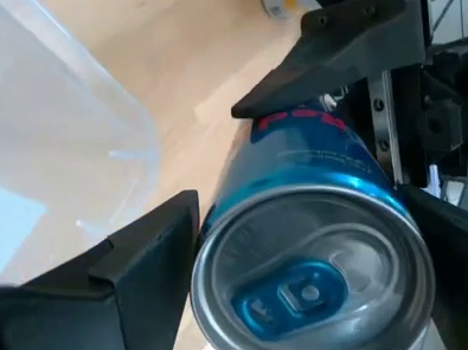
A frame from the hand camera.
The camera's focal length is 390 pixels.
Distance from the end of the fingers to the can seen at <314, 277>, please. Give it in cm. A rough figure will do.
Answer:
3 cm
